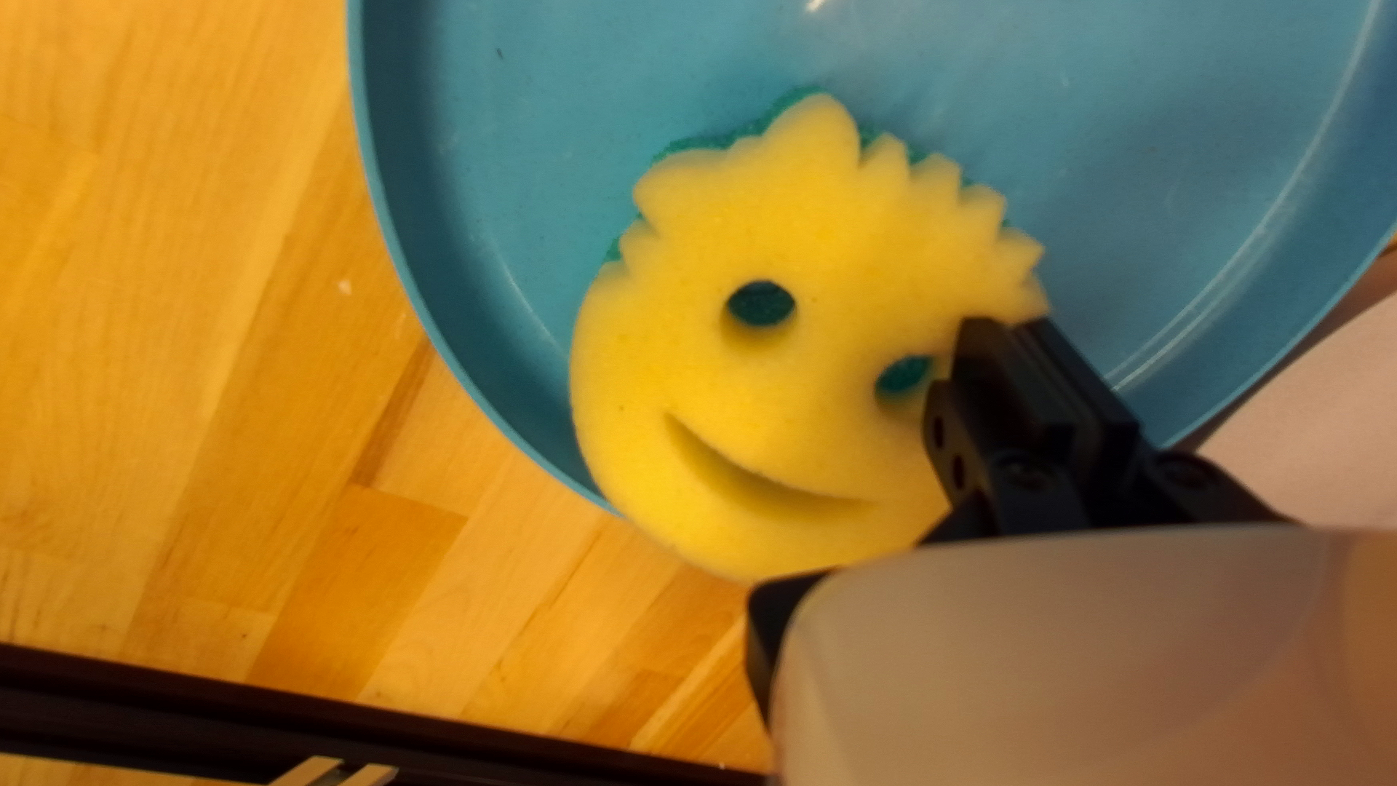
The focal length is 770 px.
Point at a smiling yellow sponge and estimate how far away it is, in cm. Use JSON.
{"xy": [816, 248], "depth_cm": 14.4}
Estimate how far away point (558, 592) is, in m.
0.250
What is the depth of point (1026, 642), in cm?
6.8
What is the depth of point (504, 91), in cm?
15.8
